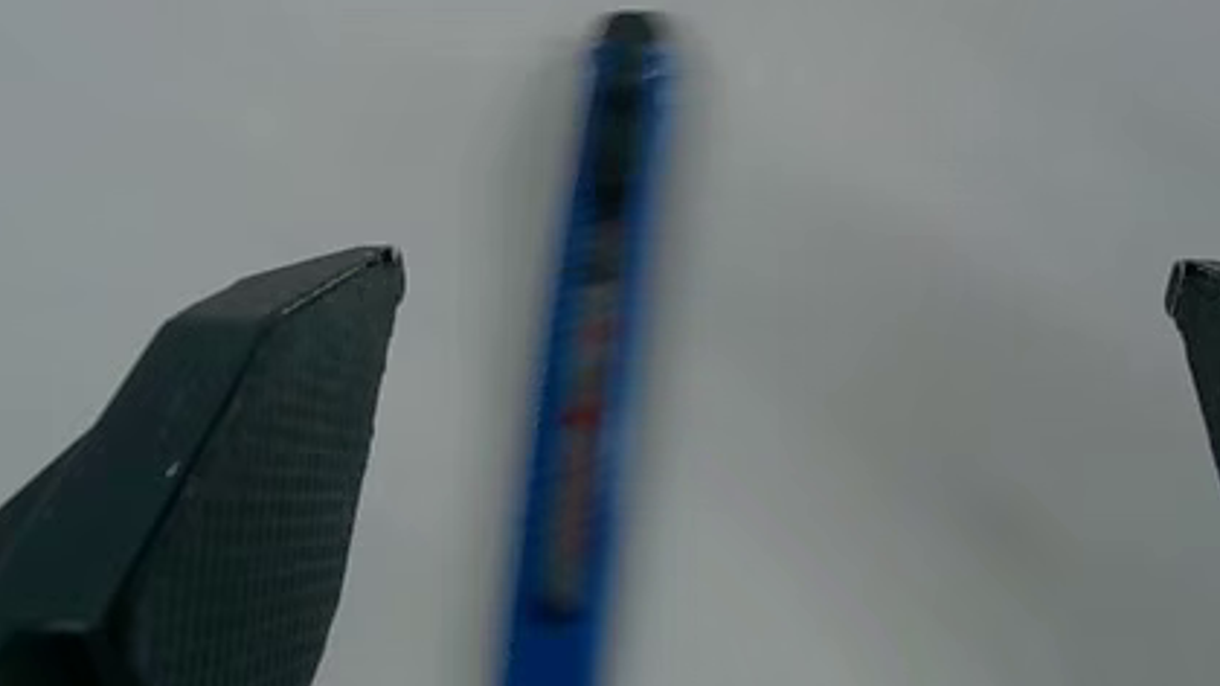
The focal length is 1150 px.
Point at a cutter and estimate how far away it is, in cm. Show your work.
Pixel: (582, 367)
Edge pixels: (542, 365), (637, 377)
Apparent size = √((637 - 542)² + (377 - 365)²) = 96 px
Physical size ≈ 1.6 cm
Distance from the camera = focal length · physical size / apparent size = 1150 · 1.6 / 96 = 19.2 cm
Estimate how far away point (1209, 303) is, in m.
0.097
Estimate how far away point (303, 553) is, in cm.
7.9
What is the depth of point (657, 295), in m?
0.201
